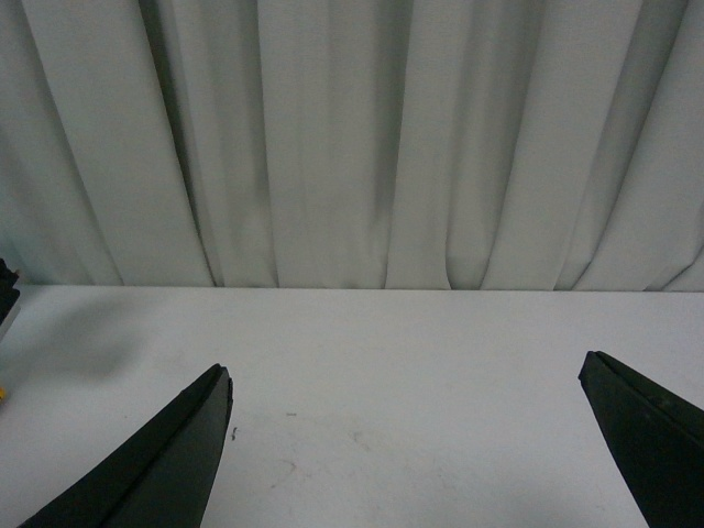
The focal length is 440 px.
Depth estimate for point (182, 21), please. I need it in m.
The depth of point (182, 21) is 0.394 metres.
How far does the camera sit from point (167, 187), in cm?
Point (167, 187) has a depth from the camera of 50.2 centimetres.
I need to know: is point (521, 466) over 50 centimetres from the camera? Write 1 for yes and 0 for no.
0
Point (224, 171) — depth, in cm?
The camera sees point (224, 171) at a depth of 48.8 centimetres.
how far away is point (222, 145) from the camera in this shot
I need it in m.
Point (222, 145) appears at a camera distance of 0.471 metres.
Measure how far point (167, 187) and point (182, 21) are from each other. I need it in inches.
Between point (167, 187) and point (182, 21), the distance is 7.1 inches.
